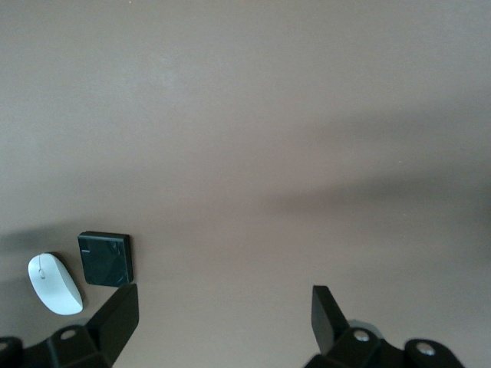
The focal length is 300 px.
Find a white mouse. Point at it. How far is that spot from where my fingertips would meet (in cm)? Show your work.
Where the fingertips would meet: pixel (227, 293), depth ~ 16.4 cm
White mouse: pixel (55, 287), depth ~ 46.1 cm
Forward = object depth - fingertip depth = 46.1 - 16.4 = 29.7 cm
Right of the fingertips ~ -29.0 cm
Down from the fingertips ~ 10.2 cm
Total distance = sqrt(forward**2 + right**2 + down**2) = sqrt(29.7**2 + (-29.0)**2 + 10.2**2) = 42.7 cm
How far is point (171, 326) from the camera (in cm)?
47.5
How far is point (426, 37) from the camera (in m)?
0.32
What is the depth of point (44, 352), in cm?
10.1
